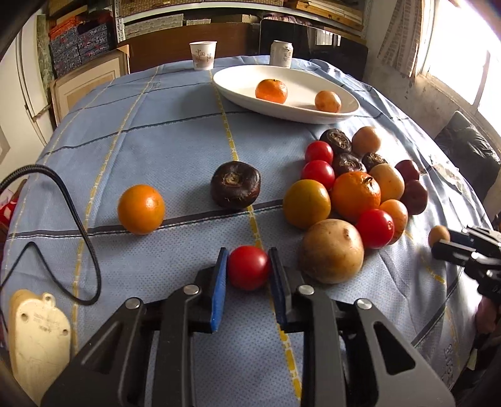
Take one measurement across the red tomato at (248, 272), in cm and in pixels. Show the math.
Real span ~ 2.8 cm
Edges: (248, 245), (248, 291)
Span in the image = 291 - 245 = 46 px
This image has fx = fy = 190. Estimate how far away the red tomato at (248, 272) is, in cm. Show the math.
Depth = focal length * real span / span in the image = 190 * 2.8 / 46 = 11.6 cm
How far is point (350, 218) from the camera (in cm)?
14.3
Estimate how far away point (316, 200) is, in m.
0.129
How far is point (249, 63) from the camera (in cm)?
47.6
